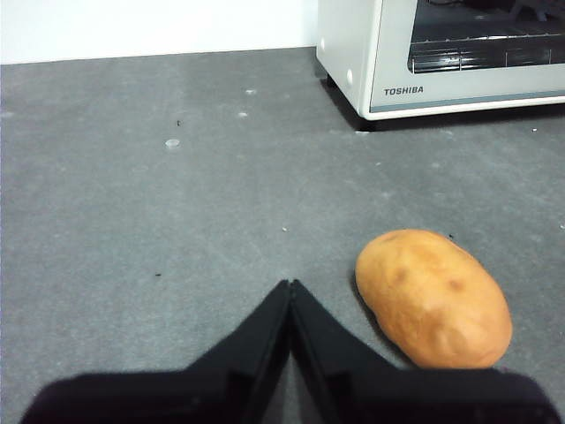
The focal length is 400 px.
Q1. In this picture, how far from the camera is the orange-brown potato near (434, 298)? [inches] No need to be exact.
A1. The depth is 8 inches.

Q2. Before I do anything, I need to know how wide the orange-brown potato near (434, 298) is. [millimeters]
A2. Probably around 64 millimeters.

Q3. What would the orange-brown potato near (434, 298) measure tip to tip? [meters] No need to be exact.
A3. Roughly 0.09 meters.

